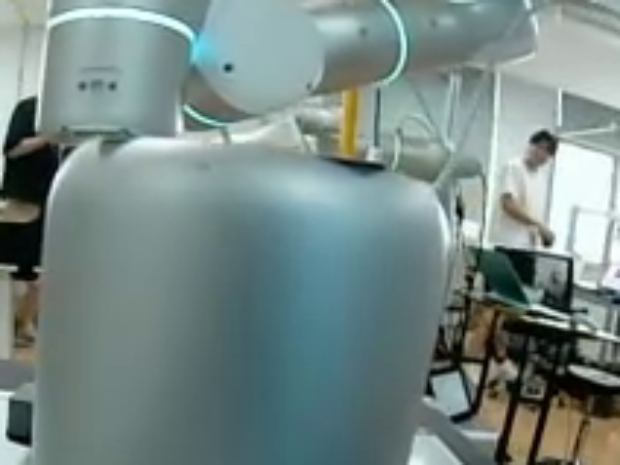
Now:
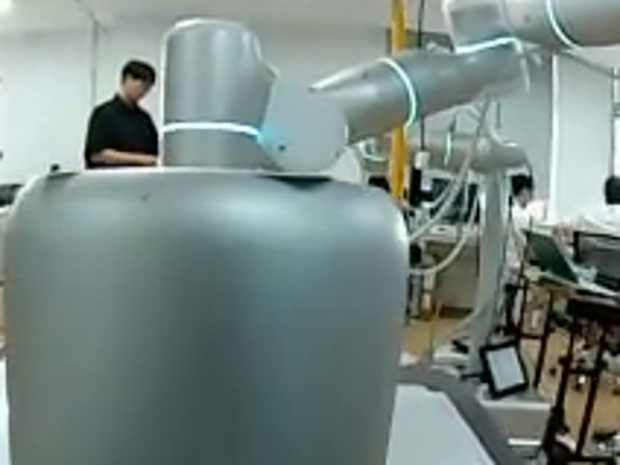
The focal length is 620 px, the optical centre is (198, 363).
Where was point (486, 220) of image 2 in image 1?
hidden
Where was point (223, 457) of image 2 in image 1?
moved
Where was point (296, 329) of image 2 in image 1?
moved
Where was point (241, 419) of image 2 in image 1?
moved
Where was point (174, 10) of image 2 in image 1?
hidden
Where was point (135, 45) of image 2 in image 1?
hidden
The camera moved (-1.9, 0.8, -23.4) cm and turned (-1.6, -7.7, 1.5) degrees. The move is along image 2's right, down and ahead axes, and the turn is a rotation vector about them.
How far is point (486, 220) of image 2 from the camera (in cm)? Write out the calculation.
Match in image 1: hidden, so can't triangulate
Estimated depth ≈ 218.0 cm
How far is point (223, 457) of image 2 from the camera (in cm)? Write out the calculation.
Match in image 1: it moved, so can't triangulate
Estimated depth ≈ 7.2 cm
